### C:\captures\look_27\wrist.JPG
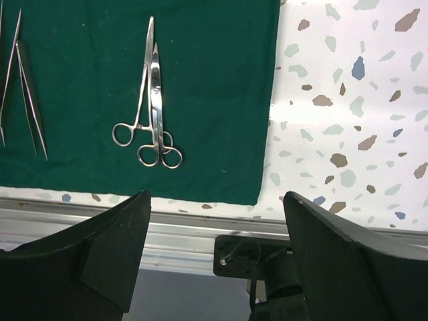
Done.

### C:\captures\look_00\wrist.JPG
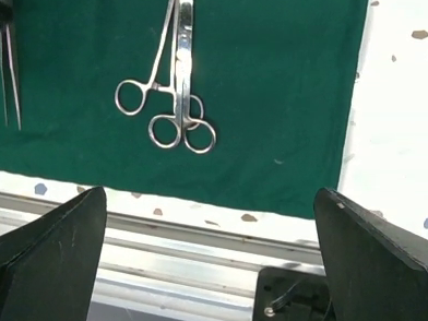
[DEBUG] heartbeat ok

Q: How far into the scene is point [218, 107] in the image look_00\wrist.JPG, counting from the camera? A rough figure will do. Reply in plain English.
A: About 32 centimetres from the camera.
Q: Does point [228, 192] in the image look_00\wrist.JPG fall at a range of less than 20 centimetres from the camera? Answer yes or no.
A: No
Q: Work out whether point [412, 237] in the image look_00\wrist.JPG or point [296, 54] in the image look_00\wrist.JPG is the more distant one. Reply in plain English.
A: It's point [296, 54] in the image look_00\wrist.JPG.
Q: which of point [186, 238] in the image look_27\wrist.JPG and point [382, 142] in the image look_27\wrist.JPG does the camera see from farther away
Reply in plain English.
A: Point [186, 238] in the image look_27\wrist.JPG is further.
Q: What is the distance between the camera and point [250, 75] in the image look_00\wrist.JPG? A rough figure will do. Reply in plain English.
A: About 31 centimetres.
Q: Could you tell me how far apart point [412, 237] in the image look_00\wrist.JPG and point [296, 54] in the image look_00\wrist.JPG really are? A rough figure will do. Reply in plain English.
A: Roughly 21 centimetres.
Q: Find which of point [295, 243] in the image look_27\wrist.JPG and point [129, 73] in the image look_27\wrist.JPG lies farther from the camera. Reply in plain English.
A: Probably point [129, 73] in the image look_27\wrist.JPG.
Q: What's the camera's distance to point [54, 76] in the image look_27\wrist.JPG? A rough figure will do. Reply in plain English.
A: Around 28 centimetres.
